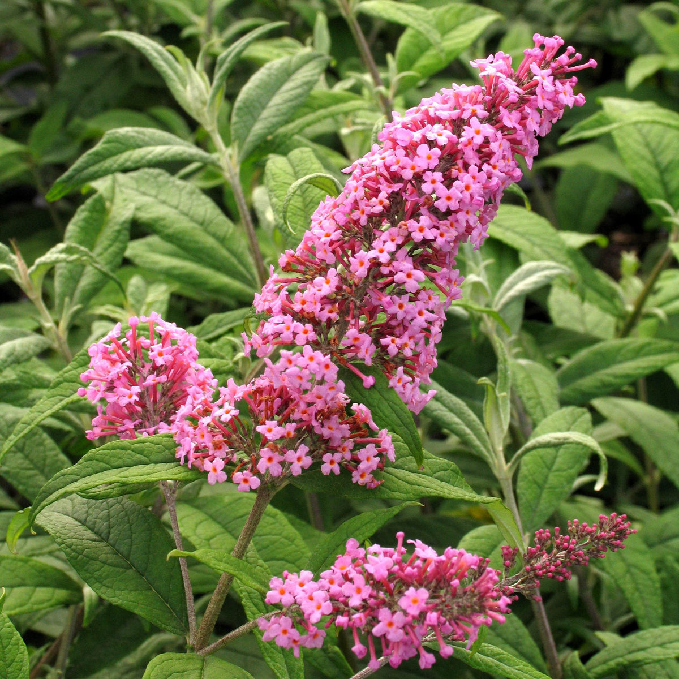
<question>In the real world, how wide is the hairy green stem at (226, 576)? Reply in plain English.</question>
<answer>Probably around 0.3 cm.</answer>
<question>How far off is the butterfly bush panicle at (359, 287) from whoever took this picture? Reply in plain English.</question>
<answer>27.7 cm or so.</answer>
<question>Measure the width of the butterfly bush panicle at (359, 287) from the image. Reply in plain English.</question>
<answer>Best guess: 4.4 cm.</answer>
<question>Estimate the actual length of the butterfly bush panicle at (359, 287). Reply in plain English.</question>
<answer>Somewhere around 13.7 cm.</answer>
<question>If I drew a straight line from the broad green leaf blade at (400, 481) to the butterfly bush panicle at (359, 287), how long would it be? Reply in plain English.</question>
<answer>About 5.1 cm apart.</answer>
